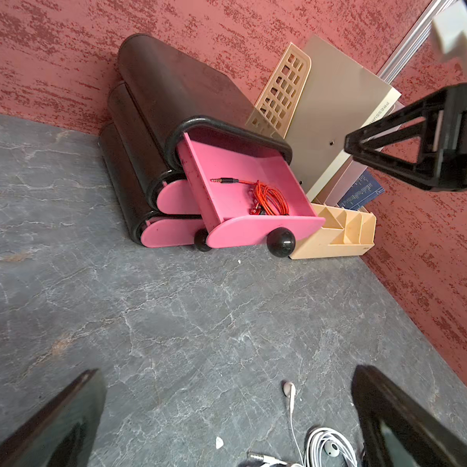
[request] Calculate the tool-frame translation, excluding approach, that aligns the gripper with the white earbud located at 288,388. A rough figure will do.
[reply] The sideways and vertical offset from the gripper's axis to the white earbud located at 288,388 is 72 millimeters right and 217 millimeters down.
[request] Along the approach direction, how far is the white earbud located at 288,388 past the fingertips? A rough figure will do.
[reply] That'd be 143 millimeters.
